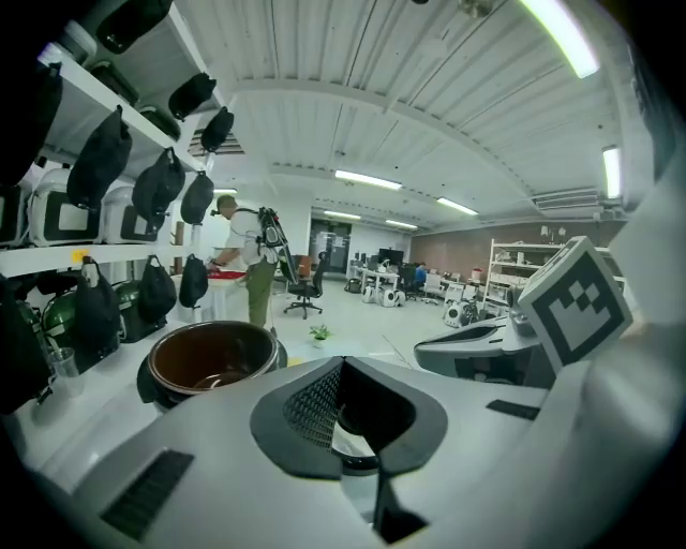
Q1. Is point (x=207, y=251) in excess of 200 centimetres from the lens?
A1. yes

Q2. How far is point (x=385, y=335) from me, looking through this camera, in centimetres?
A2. 233.7 centimetres

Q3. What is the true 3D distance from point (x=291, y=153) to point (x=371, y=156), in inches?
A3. 58.3 inches

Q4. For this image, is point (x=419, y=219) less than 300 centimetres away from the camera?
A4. no

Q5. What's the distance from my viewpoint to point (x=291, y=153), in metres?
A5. 2.544 metres

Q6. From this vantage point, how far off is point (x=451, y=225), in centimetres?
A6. 462.4 centimetres

